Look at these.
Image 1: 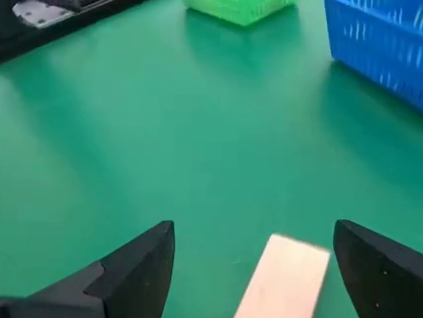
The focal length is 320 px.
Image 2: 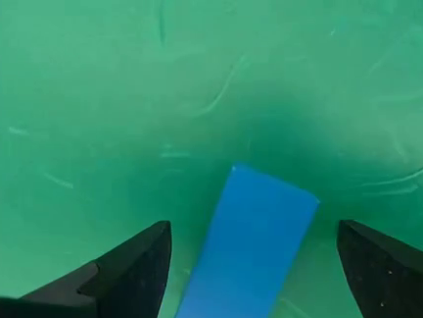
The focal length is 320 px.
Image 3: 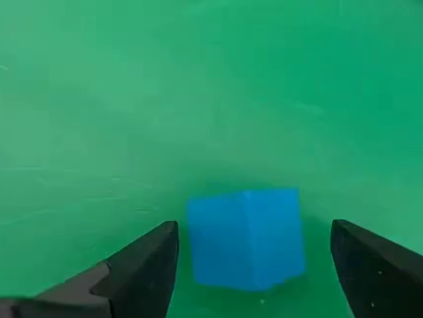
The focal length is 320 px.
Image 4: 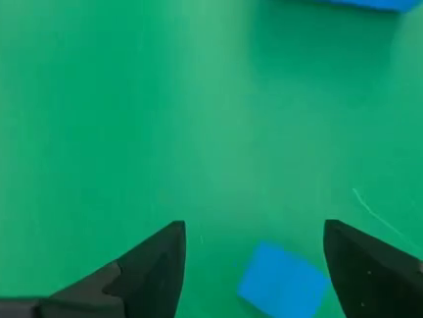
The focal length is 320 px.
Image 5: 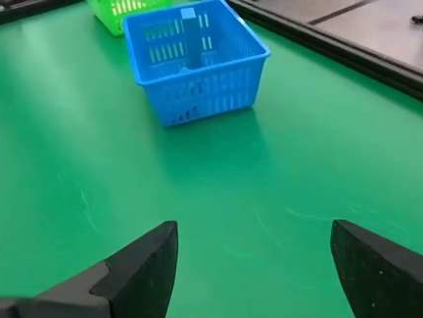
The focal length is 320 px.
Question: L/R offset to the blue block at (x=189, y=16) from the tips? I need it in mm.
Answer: left 43

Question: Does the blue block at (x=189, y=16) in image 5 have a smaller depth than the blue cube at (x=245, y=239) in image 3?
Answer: No.

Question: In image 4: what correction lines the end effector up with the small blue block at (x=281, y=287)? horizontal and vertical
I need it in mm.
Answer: right 20 and down 54

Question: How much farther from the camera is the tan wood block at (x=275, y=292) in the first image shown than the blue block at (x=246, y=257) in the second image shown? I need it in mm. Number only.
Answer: 30

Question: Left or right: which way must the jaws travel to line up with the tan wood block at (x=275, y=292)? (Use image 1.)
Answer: right

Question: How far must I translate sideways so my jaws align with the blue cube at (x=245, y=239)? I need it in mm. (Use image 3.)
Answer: left 3

